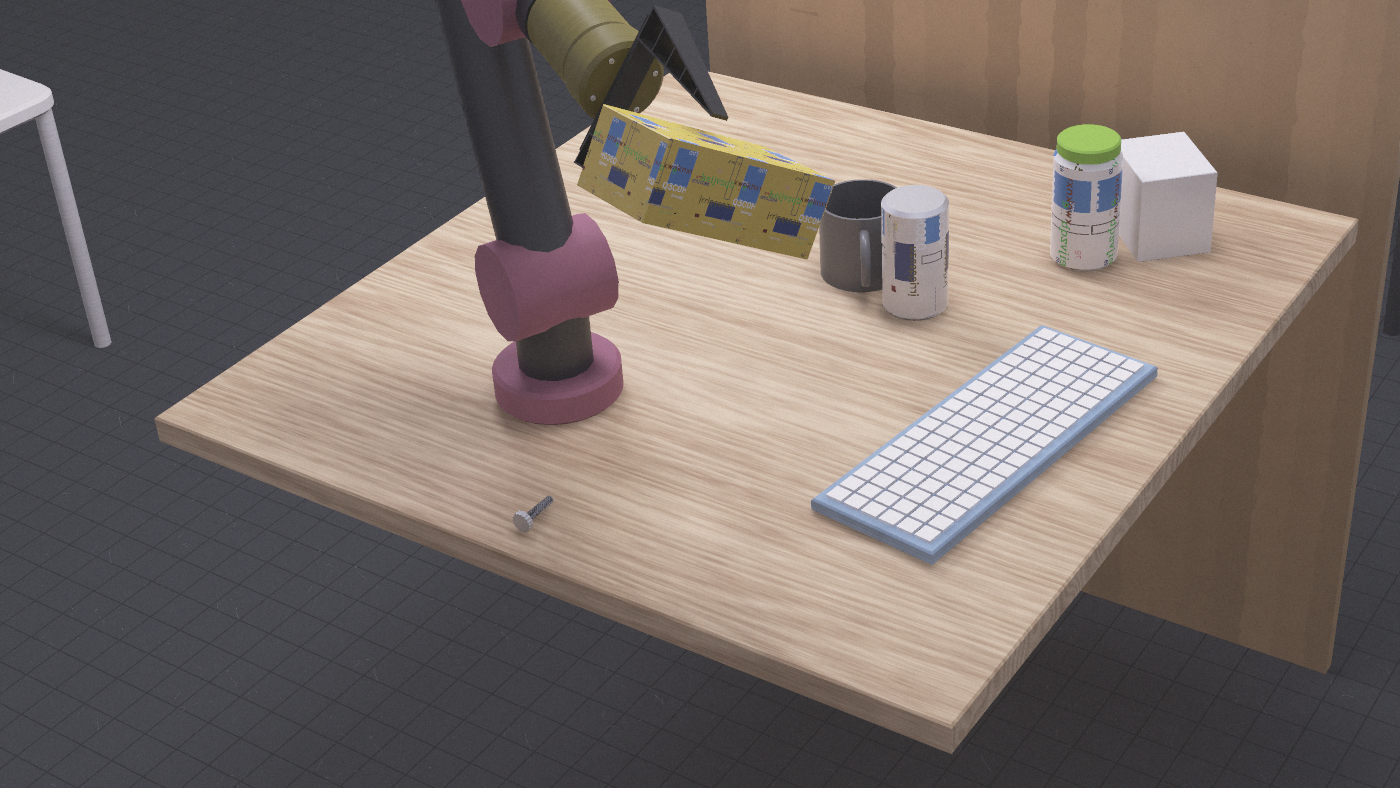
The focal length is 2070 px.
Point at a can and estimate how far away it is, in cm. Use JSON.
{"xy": [915, 252], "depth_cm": 201.3}
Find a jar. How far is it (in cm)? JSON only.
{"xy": [1086, 197], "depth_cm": 206.7}
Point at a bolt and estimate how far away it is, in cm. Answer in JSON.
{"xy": [527, 518], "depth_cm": 179.7}
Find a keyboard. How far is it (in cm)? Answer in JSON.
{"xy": [983, 443], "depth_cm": 184.8}
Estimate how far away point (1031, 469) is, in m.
1.816
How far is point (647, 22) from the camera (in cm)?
161.2
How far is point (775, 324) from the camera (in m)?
2.071
